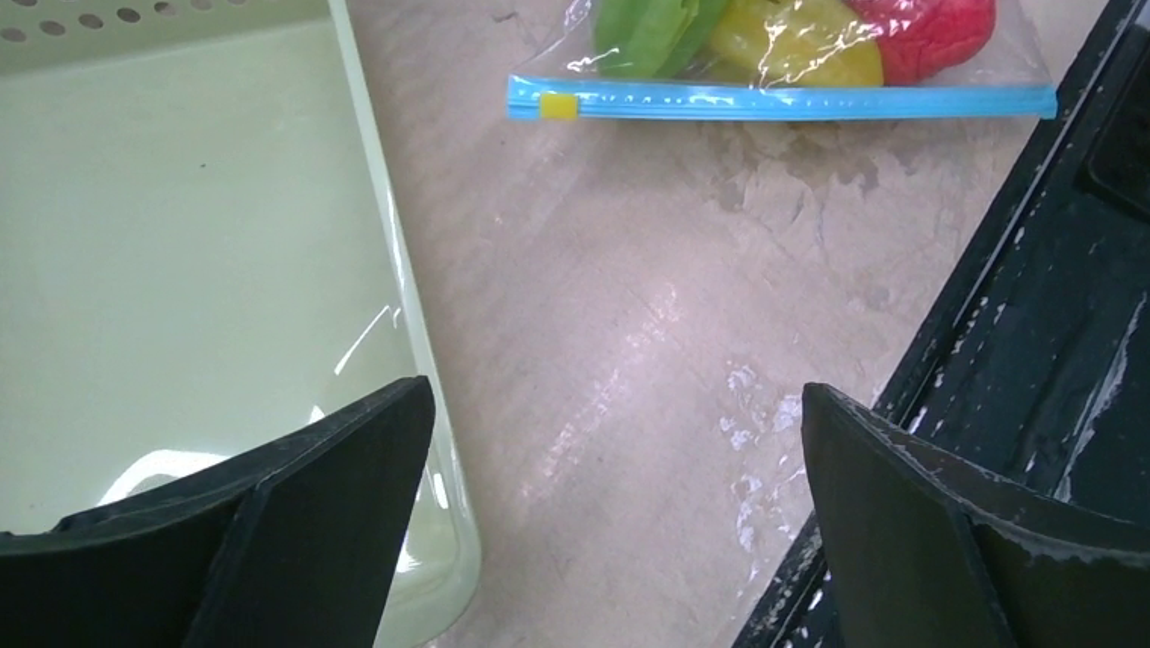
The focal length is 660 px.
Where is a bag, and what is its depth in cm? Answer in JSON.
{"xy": [743, 20], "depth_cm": 29.2}
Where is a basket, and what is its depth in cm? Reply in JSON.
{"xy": [203, 268], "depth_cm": 26.9}
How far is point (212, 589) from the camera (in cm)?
7.3
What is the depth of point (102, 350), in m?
0.252
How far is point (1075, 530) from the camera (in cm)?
6.8
